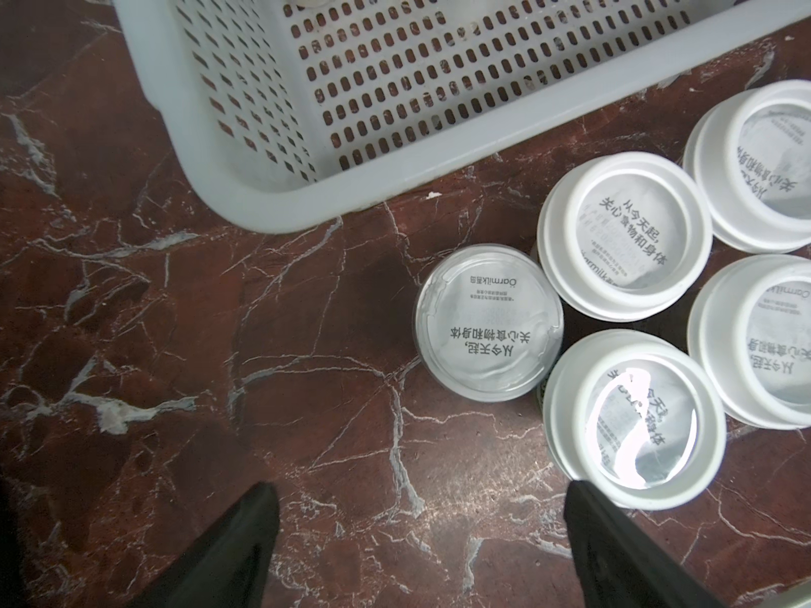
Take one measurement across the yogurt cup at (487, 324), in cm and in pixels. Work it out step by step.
True size ≈ 7.2 cm
Opposite edges: (445, 258), (530, 390)
Size in pixels = √((530 − 445)² + (390 − 258)²) = 157 px
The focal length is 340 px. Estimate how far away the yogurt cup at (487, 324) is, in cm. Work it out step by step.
Depth = focal length × true size ÷ size in pixels = 340 × 7.2 ÷ 157 = 15.6 cm
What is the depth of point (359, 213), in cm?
23.0
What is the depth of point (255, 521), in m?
0.082
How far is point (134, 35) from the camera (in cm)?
12.9
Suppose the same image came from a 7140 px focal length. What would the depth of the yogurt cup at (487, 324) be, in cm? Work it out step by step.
Depth = focal length × true size ÷ size in pixels = 7140 × 7.2 ÷ 157 = 327.4 cm
